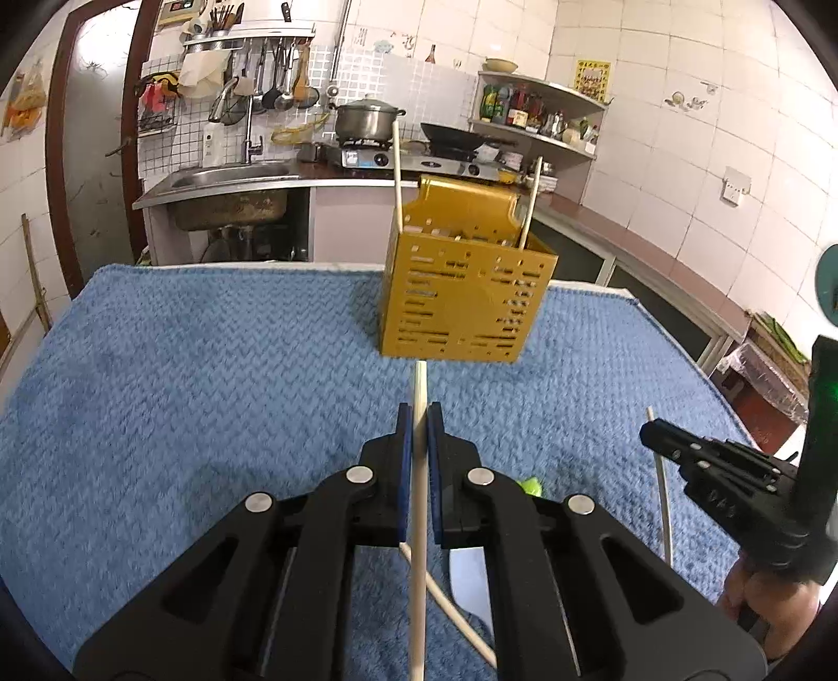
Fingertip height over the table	4.4 inches
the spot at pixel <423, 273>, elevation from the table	3.7 inches
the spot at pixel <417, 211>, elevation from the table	5.0 inches
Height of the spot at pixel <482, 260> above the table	4.5 inches
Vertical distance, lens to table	8.6 inches
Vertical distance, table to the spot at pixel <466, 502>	5.8 inches
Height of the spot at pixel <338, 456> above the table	0.0 inches
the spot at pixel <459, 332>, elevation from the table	1.4 inches
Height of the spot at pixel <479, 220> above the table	4.9 inches
